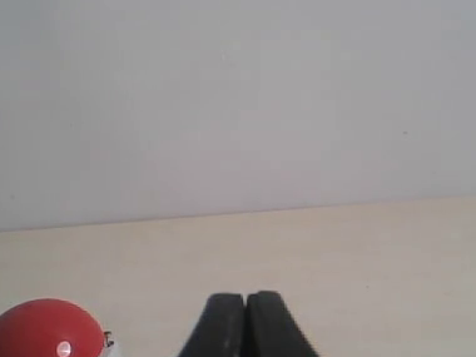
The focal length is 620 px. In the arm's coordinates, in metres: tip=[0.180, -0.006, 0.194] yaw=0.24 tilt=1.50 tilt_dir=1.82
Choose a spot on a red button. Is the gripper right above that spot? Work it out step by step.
Red button: pixel (38, 347)
Where the gripper would land: below the image
Error right in the image ≈ -0.152 m
Error up in the image ≈ 0.229 m
Image right, in the arm's axes = (cos(yaw), sin(yaw)) = (cos(0.24), sin(0.24)) = (0.971, 0.238)
Image up, in the arm's axes = (-sin(yaw), cos(yaw)) = (-0.238, 0.971)
Move = error right · image right + error up · image up = -0.152 · (0.971, 0.238) + 0.229 · (-0.238, 0.971) = (-0.202, 0.186) m
New position = tip + move = (0.180, -0.006) + (-0.202, 0.186) = (-0.022, 0.180) m
Length of the move = √((-0.202)² + 0.186²) = 0.275 m
Lined up (within 0.02 m)? 0.275 ≥ 0.02, so no
